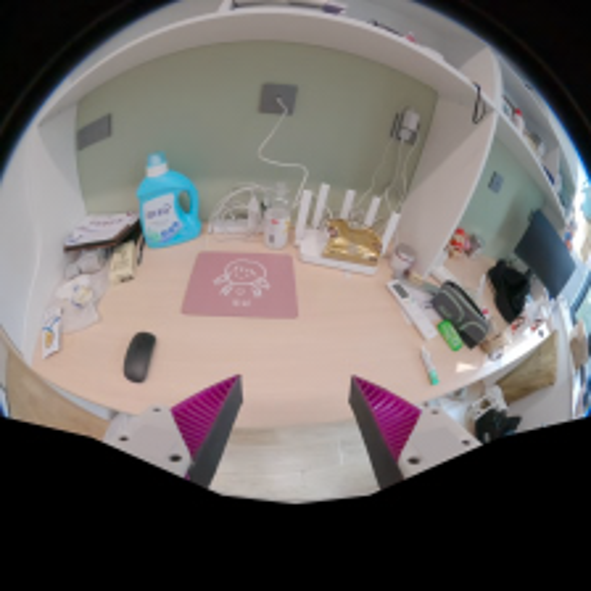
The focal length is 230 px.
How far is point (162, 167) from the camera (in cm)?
43.4
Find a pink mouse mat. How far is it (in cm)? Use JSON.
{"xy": [241, 286], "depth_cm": 53.4}
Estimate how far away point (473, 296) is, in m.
0.59
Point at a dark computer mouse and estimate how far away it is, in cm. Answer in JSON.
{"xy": [141, 354], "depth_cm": 35.5}
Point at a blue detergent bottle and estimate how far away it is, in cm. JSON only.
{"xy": [170, 201], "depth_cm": 49.9}
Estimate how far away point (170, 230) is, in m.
0.56
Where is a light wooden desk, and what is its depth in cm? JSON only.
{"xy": [291, 357], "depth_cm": 43.8}
